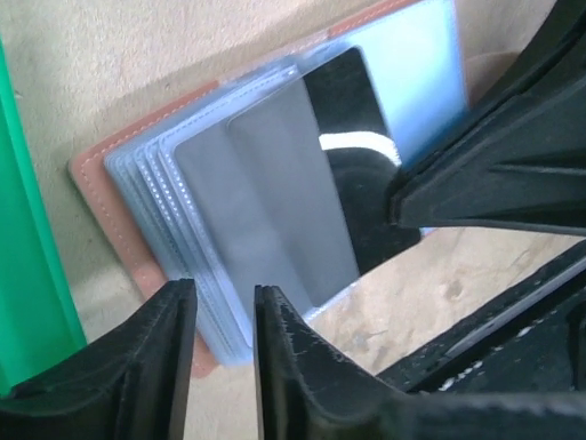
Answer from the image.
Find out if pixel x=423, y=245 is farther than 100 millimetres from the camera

yes

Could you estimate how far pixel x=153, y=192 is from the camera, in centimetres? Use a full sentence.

From where the picture was taken, pixel x=153, y=192 is about 15.3 centimetres away.

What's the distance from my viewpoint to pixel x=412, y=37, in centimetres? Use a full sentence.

Seen from the camera, pixel x=412, y=37 lies at a depth of 19.1 centimetres.

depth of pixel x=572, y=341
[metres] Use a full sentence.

The distance from the camera to pixel x=572, y=341 is 0.366 metres.

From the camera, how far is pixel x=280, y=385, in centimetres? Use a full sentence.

The z-distance from the camera to pixel x=280, y=385 is 7.8 centimetres.

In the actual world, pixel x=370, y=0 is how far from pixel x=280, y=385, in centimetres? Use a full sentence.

Going straight from pixel x=370, y=0 to pixel x=280, y=385 covers 16.6 centimetres.

